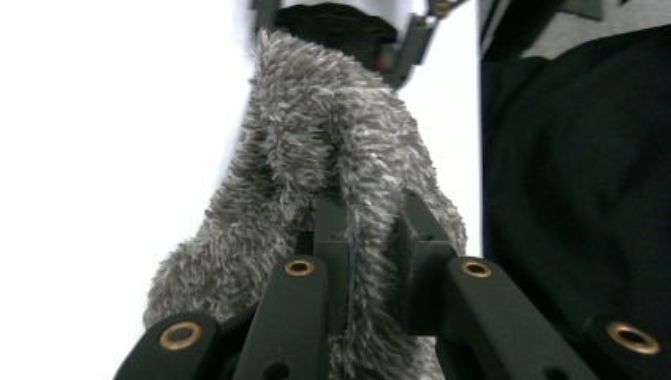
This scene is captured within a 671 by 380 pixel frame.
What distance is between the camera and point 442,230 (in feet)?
0.278

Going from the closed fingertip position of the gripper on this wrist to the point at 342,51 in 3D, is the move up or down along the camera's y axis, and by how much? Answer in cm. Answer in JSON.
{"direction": "up", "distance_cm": 8.1}

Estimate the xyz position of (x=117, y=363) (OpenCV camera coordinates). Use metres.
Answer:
(-0.097, 0.077, 0.152)

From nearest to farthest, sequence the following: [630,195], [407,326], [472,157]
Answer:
[407,326] → [472,157] → [630,195]

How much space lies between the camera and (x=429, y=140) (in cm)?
20.3

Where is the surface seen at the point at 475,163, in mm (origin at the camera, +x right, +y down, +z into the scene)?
(83, -16, 204)

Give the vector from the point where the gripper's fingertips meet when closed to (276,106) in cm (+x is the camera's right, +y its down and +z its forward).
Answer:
(-3.1, -3.7, 1.1)

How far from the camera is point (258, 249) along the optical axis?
122 millimetres

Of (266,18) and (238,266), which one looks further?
(266,18)

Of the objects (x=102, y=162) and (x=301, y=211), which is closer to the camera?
(x=301, y=211)

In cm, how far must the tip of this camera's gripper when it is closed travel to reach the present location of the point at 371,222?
2.1

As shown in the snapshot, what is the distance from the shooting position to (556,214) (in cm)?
26.3

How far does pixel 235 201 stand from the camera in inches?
5.94

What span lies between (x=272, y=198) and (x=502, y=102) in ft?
0.930

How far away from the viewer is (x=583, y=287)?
0.799ft

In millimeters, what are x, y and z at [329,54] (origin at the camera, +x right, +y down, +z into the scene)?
(-2, -50, 126)

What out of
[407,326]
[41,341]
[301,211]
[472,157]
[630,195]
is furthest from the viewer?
[630,195]

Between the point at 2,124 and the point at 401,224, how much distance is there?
203 millimetres

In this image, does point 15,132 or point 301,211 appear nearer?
point 301,211

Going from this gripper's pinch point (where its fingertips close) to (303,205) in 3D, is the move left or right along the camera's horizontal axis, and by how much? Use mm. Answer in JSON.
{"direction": "left", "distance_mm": 21}

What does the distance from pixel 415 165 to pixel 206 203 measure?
11.0 cm

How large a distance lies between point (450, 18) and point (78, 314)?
0.875 feet

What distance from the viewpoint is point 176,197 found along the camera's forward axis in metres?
0.174

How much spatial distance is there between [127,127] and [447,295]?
0.178 m

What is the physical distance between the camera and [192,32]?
0.646 feet

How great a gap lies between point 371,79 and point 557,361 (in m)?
0.100

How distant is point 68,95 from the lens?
0.178 m
